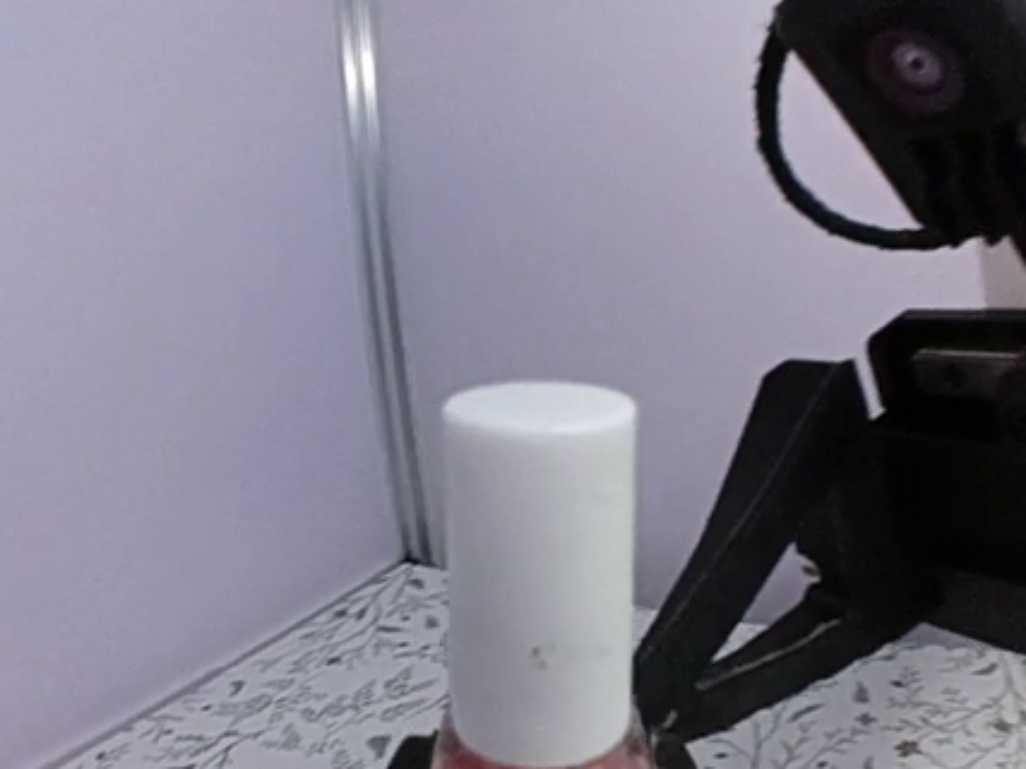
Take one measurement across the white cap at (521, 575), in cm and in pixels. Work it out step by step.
Actual size ~ 1.5 cm
Edges: (450, 575), (633, 575)
Size in pixels = 633 - 450 = 183 px
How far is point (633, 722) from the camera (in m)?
0.072
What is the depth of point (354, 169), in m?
0.858
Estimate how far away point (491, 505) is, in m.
0.061
